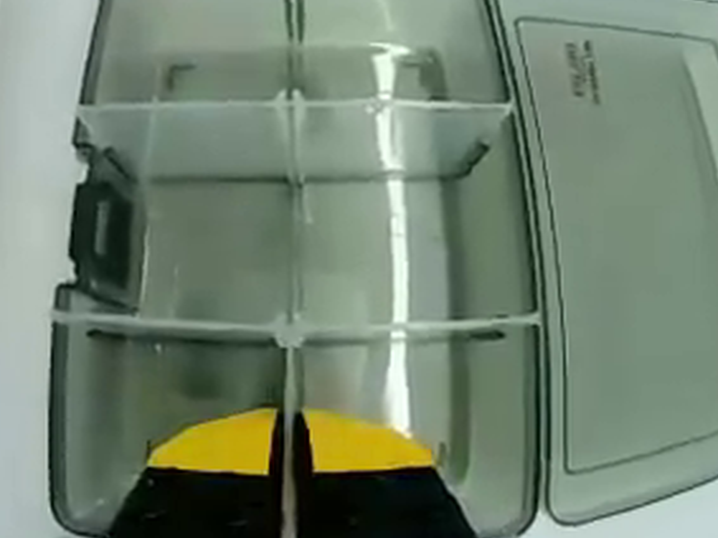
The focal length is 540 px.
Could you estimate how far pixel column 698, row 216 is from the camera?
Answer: about 17 centimeters
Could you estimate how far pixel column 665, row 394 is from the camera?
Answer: about 15 centimeters
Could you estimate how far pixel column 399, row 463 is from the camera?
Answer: about 9 centimeters
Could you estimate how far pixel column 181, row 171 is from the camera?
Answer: about 16 centimeters
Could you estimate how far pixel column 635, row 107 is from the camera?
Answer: about 16 centimeters
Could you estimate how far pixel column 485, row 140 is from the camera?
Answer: about 15 centimeters
